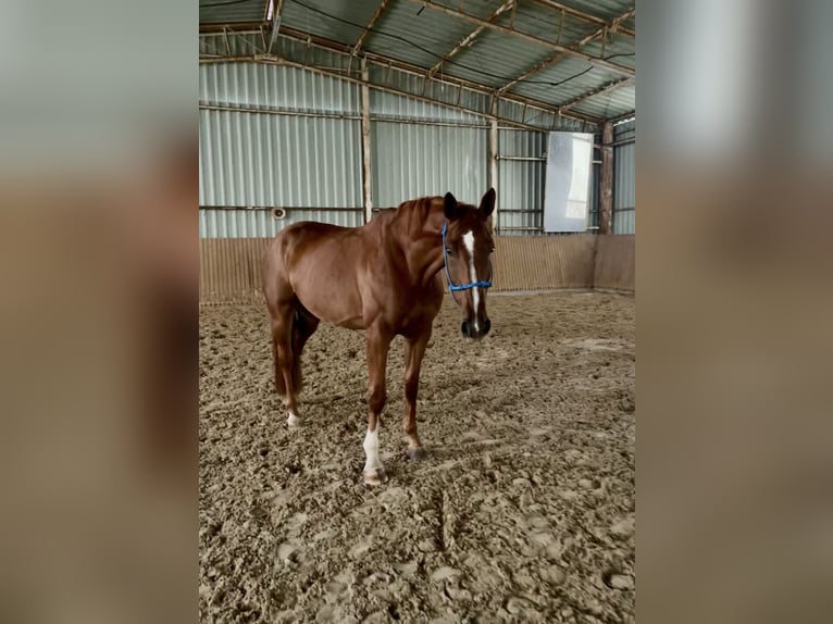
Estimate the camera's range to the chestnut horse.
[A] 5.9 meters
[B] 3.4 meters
[B] 3.4 meters
